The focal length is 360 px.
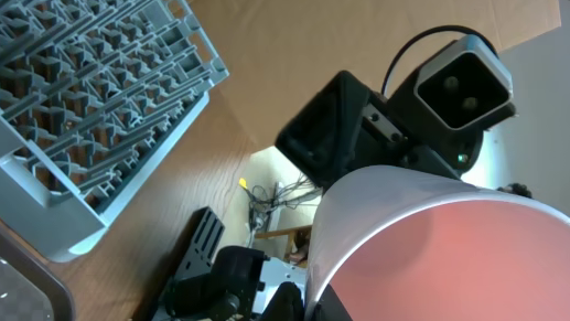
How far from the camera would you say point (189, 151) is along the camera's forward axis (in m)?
0.729

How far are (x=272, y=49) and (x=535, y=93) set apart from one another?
3.460 m

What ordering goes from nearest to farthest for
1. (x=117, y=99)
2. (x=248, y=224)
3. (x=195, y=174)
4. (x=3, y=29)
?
(x=3, y=29) → (x=117, y=99) → (x=195, y=174) → (x=248, y=224)

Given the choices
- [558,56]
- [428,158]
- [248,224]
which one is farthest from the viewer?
[558,56]

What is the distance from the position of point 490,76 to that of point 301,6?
684 millimetres

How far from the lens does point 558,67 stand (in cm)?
319.5

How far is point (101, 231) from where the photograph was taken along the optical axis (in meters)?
0.461

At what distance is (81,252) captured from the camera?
0.421m

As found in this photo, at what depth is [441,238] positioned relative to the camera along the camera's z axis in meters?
0.123

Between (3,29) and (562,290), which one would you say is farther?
(3,29)

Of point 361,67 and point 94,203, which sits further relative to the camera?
point 361,67

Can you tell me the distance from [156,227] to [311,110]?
44.4 cm

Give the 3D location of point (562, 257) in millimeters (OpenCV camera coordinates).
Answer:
(71, 25, 87)

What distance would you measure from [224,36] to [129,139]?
44.1cm

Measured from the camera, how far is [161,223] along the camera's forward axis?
590 millimetres

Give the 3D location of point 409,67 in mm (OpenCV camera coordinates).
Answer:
(294, -218, 840)

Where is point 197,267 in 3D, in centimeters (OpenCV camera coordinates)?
(-14.2, 17.5, 58.7)

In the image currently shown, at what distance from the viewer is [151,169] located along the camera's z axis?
22.46 inches

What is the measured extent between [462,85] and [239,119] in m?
0.791

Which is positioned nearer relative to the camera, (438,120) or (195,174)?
(438,120)

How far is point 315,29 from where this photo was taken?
0.830 metres

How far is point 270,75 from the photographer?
35.34 inches

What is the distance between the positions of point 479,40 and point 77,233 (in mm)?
407
